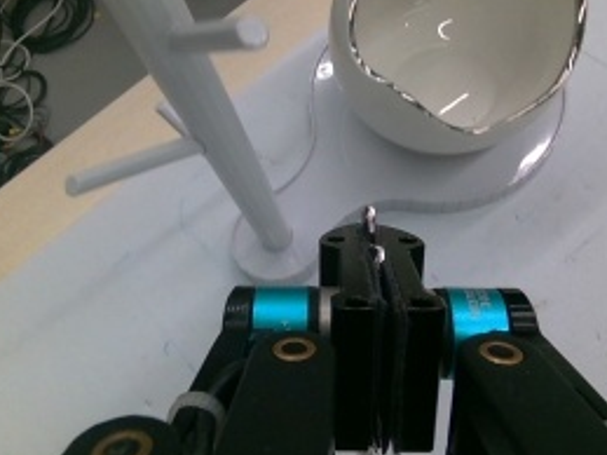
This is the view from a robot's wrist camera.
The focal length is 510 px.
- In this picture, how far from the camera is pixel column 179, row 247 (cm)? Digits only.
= 34
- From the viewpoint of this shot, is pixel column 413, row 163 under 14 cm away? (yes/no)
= no
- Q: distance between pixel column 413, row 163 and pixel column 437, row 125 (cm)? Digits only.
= 6
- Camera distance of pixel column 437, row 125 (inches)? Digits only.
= 10
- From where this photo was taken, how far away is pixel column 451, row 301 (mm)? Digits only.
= 88
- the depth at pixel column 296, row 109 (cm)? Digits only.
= 36
